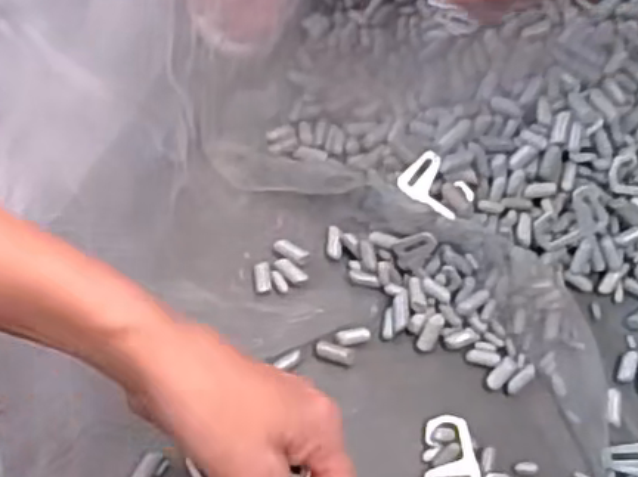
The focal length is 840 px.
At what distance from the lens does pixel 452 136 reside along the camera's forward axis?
1.641 ft

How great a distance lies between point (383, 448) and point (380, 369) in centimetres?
4.5

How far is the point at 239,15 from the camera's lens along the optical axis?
0.536m

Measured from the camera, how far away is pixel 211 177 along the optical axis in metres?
0.522

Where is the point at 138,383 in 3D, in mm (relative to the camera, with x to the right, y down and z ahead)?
(-71, 57, 327)

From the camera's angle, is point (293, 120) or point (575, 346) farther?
point (293, 120)

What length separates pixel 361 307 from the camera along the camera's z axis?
19.60 inches

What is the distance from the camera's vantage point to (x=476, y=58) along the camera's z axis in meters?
0.522

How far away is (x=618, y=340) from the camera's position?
1.627 ft

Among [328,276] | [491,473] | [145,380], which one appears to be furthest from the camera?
[328,276]

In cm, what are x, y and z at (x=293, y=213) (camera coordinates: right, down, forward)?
(-1.6, -1.6, 52.7)

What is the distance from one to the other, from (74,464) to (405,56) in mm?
320

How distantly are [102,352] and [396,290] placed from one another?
21.9cm

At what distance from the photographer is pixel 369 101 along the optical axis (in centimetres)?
53.3

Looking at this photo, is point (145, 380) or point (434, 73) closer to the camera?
point (145, 380)

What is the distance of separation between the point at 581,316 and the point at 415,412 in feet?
0.373

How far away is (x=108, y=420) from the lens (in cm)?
46.5

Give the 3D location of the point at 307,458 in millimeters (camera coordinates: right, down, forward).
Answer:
(-5, 91, 345)

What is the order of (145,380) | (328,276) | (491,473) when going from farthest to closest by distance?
(328,276), (491,473), (145,380)

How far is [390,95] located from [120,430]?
0.260 metres

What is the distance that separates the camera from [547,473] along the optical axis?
466 mm

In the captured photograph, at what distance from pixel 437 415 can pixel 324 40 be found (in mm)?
256
